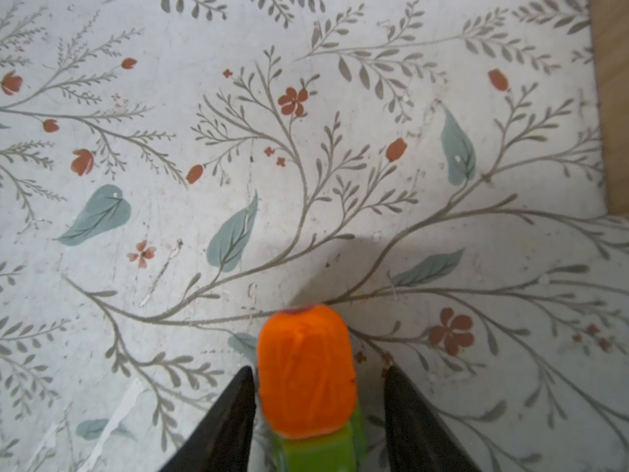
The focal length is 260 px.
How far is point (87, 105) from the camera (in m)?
0.12
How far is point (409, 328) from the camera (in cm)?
9.8
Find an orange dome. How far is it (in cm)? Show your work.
Pixel: (305, 362)
Endpoints: (259, 379), (353, 365)
Apparent span = √((353 − 259)² + (379 − 365)²) = 95 px
Real span ≈ 2.5 cm
Distance from the camera = focal length × real span ÷ apparent span = 260 × 2.5 ÷ 95 = 6.8 cm
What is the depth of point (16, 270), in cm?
11.3
